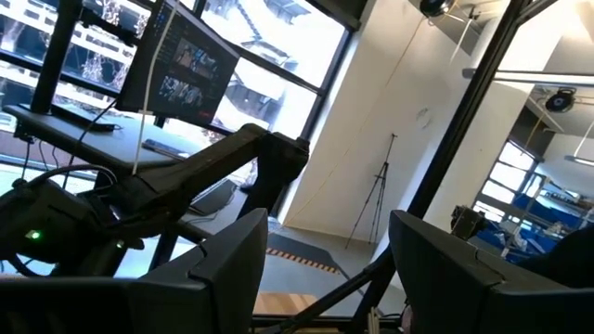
Looking at this photo, what's the depth of the point at (x=296, y=284), in m? A rough figure will do. Just the number.
2.5

Looking at this photo, what's the depth of the point at (x=131, y=145), in m? A rough figure will do. Just the number.
1.0

Looking at this photo, what's the depth of the point at (x=107, y=201), in m? A rough figure will do. Just the number.
0.4

Looking at this photo, what's the depth of the point at (x=6, y=70), in m? A rough figure will do. Just the number.
2.2

Looking at this photo, what's the depth of the point at (x=372, y=156), in m? A rough figure will do. Just the number.
3.8

Looking at this photo, what's the depth of the point at (x=456, y=76), in m? A rough figure will do. Just the number.
3.7

